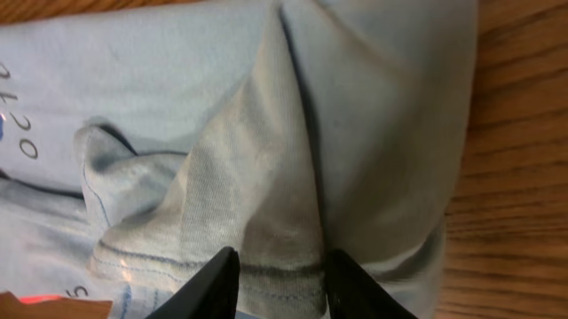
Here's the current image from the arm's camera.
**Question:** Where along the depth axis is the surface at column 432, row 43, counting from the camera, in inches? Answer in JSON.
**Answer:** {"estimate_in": 3.6}

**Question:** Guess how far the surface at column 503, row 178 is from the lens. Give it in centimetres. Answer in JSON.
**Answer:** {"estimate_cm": 10.4}

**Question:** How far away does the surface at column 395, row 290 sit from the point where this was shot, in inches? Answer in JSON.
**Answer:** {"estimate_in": 4.2}

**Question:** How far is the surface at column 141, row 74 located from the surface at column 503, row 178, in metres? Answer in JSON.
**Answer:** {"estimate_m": 0.159}

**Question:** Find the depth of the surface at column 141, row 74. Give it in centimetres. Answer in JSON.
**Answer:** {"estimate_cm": 13.7}

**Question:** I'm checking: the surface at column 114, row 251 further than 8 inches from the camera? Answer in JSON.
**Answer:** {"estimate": false}

